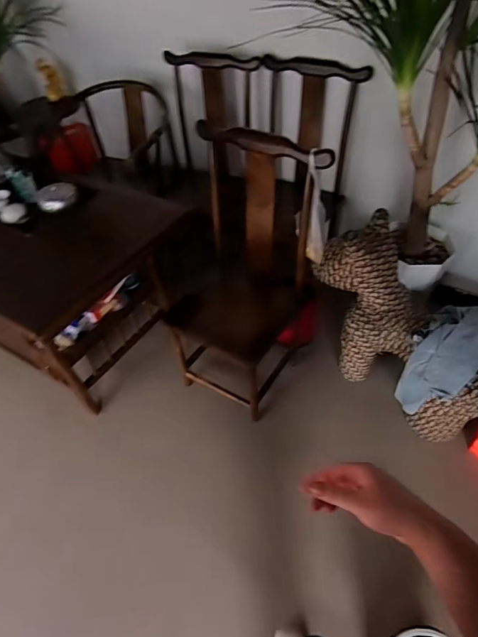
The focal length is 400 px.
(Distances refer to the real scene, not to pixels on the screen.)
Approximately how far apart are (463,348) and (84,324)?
1.415 meters

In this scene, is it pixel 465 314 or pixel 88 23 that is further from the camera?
pixel 88 23

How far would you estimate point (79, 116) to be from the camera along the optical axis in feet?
7.468

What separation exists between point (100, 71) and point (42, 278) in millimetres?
1497

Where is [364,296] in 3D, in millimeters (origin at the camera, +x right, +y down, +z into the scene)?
(479, -81, 1514)

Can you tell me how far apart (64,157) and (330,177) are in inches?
60.17

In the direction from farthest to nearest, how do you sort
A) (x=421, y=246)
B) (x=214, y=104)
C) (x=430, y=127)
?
1. (x=214, y=104)
2. (x=421, y=246)
3. (x=430, y=127)

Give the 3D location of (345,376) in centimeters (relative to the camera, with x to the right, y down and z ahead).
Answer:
(47.0, 25.7, 172.0)

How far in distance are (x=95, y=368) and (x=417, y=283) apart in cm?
140.0

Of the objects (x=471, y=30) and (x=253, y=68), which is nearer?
(x=471, y=30)

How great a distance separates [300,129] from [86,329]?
51.89 inches

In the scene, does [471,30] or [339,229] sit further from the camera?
[339,229]

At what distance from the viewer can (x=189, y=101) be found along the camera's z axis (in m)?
2.018

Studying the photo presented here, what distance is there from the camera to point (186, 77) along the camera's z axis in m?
1.955

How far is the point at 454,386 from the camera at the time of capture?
4.206 ft

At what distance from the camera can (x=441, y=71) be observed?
1258mm

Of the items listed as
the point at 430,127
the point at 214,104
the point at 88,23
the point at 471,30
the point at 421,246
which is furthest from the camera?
the point at 88,23

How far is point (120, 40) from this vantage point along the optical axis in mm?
2327

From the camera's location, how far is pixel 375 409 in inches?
72.79

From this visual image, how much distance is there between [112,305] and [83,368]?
0.935ft

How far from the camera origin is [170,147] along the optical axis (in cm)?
213.3

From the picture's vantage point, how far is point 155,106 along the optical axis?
2.141 m

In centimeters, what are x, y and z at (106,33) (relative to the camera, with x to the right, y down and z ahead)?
(-72.3, -155.9, 230.5)
